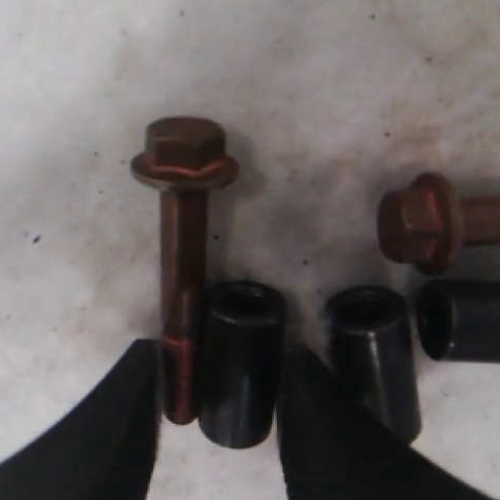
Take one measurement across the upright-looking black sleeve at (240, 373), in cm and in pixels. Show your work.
Actual size ≈ 3.7 cm
Edges: (237, 448), (246, 281)
Apparent size = √((246 − 237)² + (448 − 281)²) = 167 px
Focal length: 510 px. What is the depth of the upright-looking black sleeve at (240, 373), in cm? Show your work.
Depth = focal length × actual size ÷ apparent size = 510 × 3.7 ÷ 167 = 11.3 cm
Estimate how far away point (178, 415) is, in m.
0.117
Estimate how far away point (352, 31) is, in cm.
9.8
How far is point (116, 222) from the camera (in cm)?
11.3
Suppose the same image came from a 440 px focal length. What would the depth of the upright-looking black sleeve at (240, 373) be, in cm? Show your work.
Depth = focal length × actual size ÷ apparent size = 440 × 3.7 ÷ 167 = 9.7 cm
